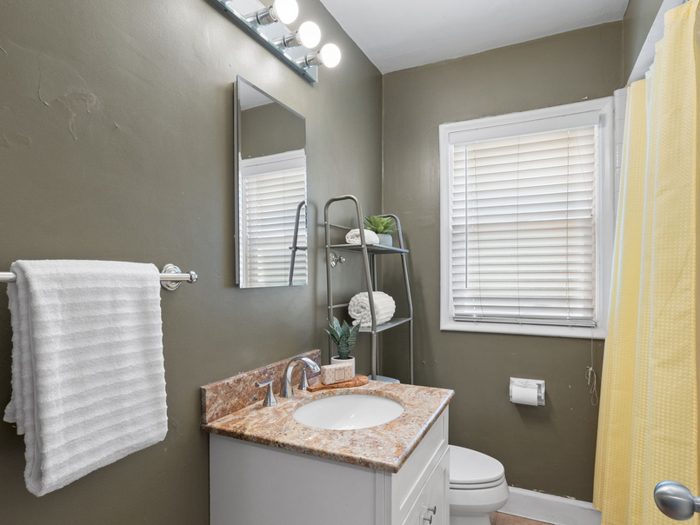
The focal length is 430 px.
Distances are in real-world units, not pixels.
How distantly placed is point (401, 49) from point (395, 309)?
1340 mm

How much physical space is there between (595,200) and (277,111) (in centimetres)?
153

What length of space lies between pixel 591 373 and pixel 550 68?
4.85 ft

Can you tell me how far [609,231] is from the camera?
199 cm

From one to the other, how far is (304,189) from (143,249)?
75 centimetres

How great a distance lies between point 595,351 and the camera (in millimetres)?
2016

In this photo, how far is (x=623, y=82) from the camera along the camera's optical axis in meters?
1.98

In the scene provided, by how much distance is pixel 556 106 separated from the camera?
210cm

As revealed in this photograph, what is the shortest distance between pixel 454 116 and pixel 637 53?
811mm

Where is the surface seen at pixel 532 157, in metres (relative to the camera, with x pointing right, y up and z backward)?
(0.90, 0.52, -2.15)

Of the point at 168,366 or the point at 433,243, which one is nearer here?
the point at 168,366

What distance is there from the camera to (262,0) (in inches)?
58.4

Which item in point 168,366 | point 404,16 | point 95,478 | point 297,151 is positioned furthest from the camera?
point 404,16

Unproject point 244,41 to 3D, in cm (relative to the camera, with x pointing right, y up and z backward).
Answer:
(-33, 70, -136)

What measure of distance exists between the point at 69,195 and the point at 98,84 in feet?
0.84

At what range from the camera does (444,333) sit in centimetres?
229

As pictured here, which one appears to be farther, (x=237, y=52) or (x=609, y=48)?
(x=609, y=48)

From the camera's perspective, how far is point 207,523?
3.79 ft

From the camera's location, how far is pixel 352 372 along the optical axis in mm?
1579

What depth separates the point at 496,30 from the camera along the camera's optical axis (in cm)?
206

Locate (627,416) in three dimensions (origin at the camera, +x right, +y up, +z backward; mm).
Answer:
(1092, -610, -1684)

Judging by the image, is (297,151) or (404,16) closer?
(297,151)

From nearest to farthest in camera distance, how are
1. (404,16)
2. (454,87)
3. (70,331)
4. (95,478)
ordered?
(70,331)
(95,478)
(404,16)
(454,87)
